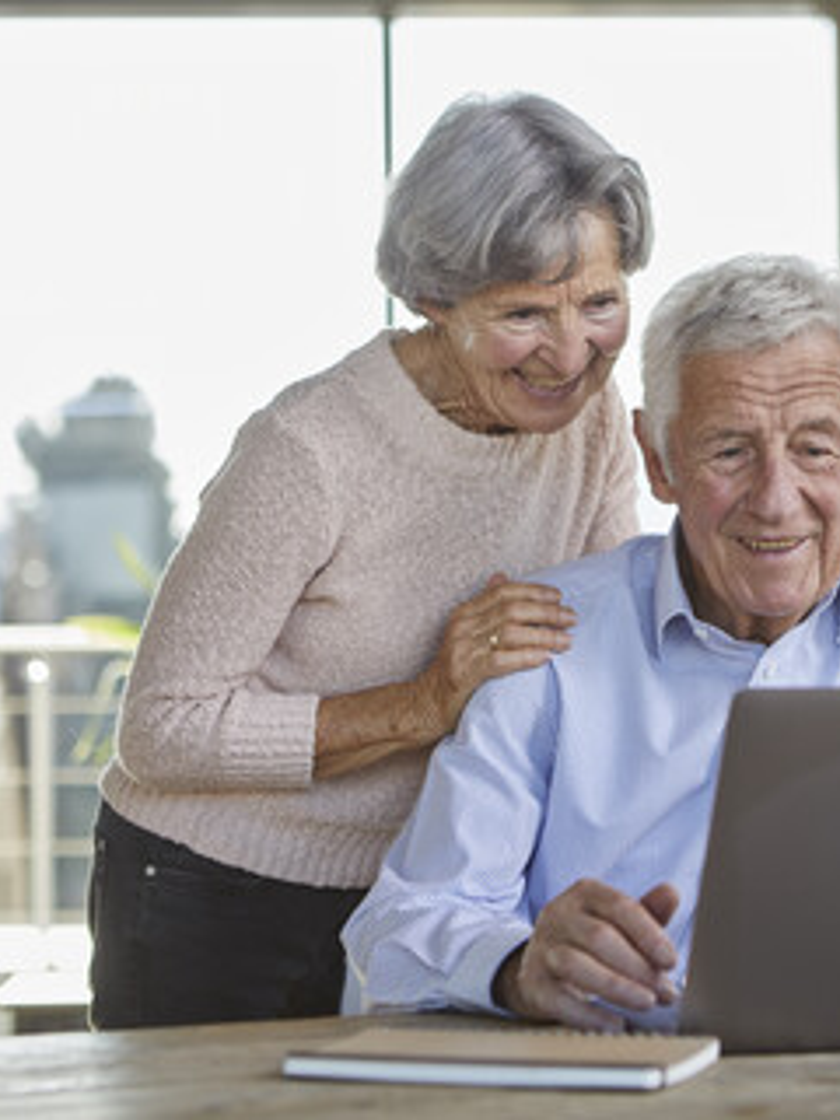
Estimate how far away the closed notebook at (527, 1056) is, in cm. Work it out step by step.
Edges: (282, 1059), (717, 1059)
True span ≈ 27.4 cm
Span in the image = 717 − 282 = 435 px
Focal length ≈ 2050 px
Distance from the camera = focal length × true span ÷ span in the image = 2050 × 27.4 ÷ 435 = 129.1 cm
